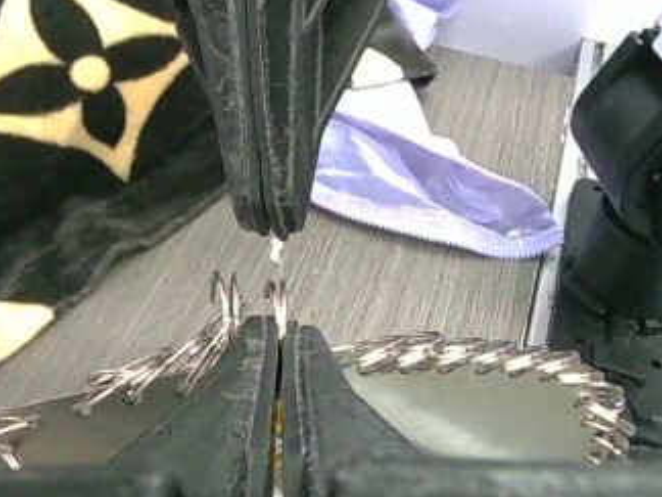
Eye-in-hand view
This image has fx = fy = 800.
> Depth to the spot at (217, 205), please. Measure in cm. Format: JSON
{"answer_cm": 50.1}
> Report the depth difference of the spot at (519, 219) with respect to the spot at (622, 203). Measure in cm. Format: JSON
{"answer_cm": 12.2}
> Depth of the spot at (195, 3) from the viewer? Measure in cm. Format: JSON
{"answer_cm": 14.9}
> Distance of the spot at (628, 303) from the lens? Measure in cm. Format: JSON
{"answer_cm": 43.4}
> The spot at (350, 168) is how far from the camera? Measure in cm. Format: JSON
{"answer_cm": 50.8}
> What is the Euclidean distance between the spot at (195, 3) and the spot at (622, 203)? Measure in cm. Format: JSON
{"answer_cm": 28.2}
